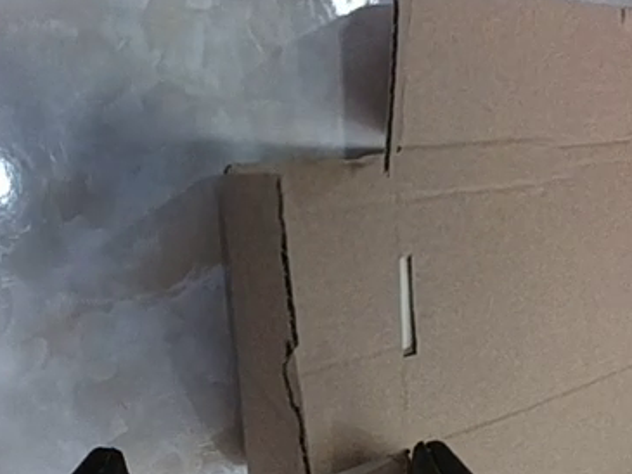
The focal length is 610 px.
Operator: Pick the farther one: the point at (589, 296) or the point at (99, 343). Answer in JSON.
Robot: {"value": "point at (589, 296)"}
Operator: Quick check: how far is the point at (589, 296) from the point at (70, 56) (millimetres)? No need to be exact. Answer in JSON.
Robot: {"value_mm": 186}
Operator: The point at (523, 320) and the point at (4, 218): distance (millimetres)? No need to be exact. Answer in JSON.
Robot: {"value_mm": 159}
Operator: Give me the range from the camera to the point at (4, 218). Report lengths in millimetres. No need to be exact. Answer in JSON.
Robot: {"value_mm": 135}
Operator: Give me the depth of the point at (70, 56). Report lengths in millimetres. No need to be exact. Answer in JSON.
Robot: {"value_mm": 137}
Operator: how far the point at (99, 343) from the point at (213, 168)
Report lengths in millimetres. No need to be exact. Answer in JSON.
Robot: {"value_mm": 54}
